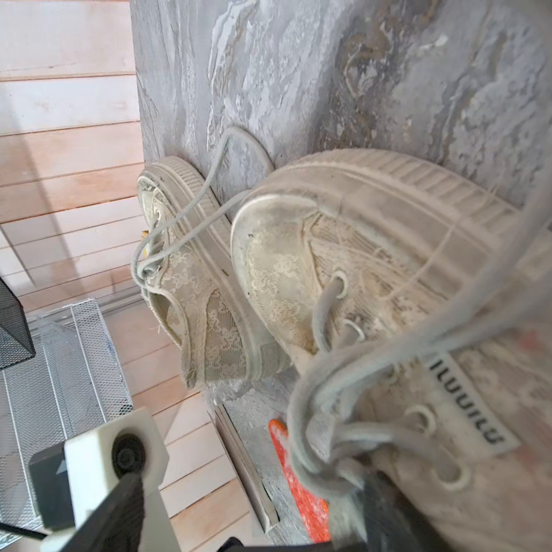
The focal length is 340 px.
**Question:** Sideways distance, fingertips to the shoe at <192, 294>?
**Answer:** 4.9 centimetres to the left.

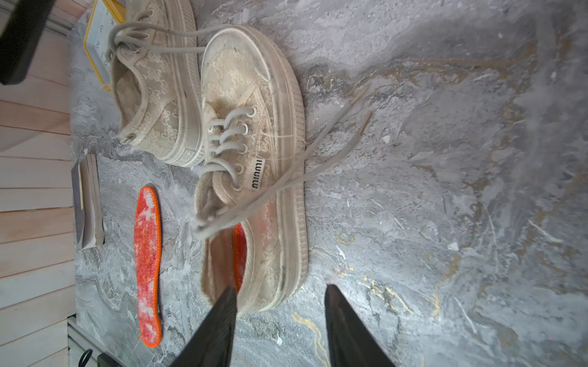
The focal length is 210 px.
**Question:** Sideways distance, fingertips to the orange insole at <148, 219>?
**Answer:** 21.9 centimetres to the left.

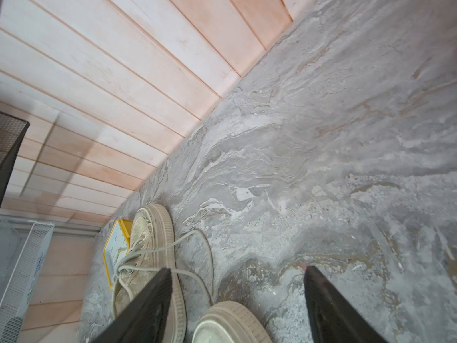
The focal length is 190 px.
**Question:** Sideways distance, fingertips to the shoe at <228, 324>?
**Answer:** 1.2 centimetres to the left.

